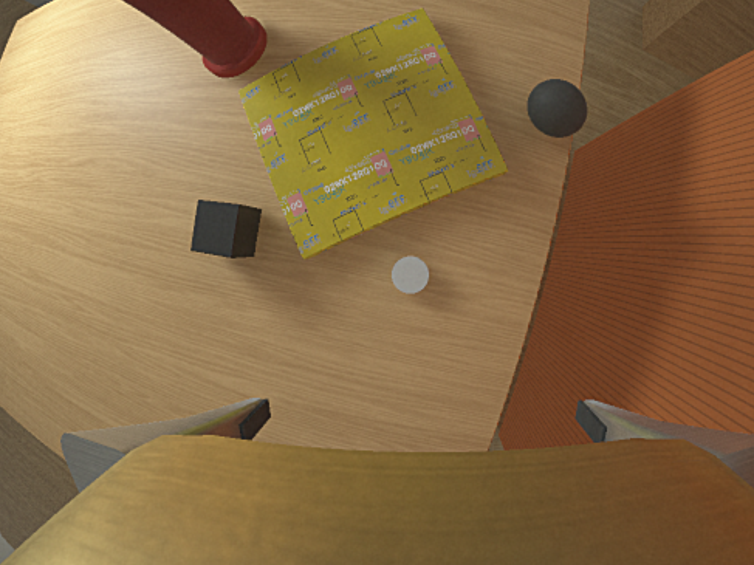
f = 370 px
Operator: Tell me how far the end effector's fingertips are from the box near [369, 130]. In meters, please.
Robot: ~0.335 meters.
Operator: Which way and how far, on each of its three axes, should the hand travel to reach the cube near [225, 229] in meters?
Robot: 0.205 meters to the left, then 0.068 meters up, then 0.247 meters forward.
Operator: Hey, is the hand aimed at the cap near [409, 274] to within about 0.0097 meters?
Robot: No.
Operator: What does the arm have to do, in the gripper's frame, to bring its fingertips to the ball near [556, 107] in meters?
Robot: 0.132 meters to the right, then 0.190 meters up, then 0.245 meters forward.
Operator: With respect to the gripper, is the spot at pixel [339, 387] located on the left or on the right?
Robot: Left.
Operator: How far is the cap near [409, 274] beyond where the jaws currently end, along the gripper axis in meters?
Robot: ~0.286 meters.
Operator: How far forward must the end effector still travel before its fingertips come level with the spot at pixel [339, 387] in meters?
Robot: ~0.301 meters.
